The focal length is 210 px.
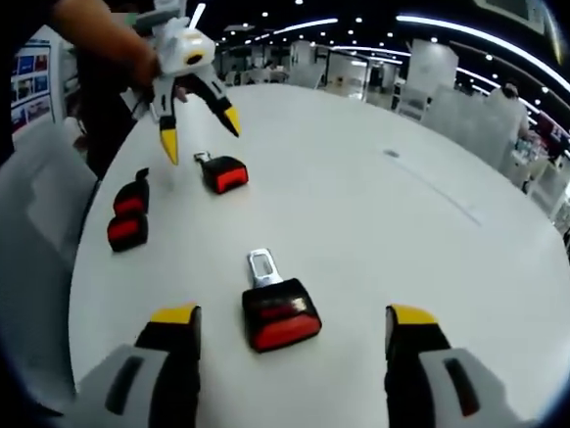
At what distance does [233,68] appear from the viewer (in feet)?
15.519

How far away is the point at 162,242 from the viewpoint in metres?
0.197

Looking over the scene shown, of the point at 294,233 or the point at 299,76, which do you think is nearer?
the point at 294,233

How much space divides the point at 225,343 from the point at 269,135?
41.7 cm

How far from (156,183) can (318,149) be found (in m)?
0.304

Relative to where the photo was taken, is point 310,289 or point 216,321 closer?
point 216,321

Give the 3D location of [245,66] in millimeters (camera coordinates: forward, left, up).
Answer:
(4740, 1125, 4239)

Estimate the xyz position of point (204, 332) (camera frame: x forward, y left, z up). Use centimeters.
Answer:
(13.1, 6.2, -9.0)

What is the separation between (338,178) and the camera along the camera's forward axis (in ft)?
0.999

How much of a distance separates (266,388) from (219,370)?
0.035 metres

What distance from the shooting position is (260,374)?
0.361 ft

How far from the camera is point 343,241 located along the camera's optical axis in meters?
0.208

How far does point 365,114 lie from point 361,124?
21.2cm

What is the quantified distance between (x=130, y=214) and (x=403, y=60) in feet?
19.636

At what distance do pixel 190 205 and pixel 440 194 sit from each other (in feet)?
1.322

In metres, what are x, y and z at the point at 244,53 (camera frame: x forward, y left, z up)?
(4.569, 1.163, 4.653)

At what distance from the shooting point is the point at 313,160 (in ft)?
1.149

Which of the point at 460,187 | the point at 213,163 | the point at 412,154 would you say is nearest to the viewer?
the point at 213,163

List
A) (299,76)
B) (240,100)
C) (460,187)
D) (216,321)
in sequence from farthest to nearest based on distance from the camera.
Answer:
(299,76)
(240,100)
(460,187)
(216,321)

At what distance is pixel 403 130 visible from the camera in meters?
0.588

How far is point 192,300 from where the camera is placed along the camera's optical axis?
0.496 ft

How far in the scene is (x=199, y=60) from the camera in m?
0.191

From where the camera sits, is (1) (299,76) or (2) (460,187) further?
(1) (299,76)
